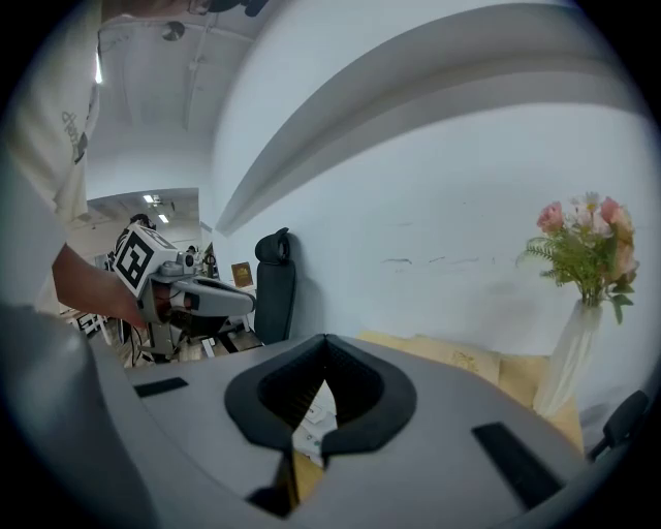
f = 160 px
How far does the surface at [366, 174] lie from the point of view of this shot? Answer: about 44.0cm
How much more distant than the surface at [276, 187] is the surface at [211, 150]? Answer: about 100.0cm
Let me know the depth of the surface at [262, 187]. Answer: about 93.8cm
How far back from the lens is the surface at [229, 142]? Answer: about 96.3cm
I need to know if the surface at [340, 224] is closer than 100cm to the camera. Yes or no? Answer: yes
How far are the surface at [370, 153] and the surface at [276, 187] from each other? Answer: about 59.4cm
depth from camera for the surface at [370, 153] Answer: about 41.3cm
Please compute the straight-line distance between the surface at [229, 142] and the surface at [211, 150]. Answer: about 156.8cm
